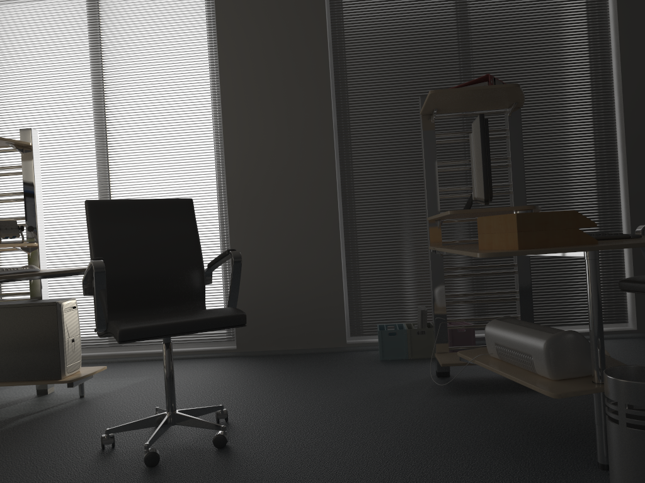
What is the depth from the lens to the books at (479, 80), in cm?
286.5
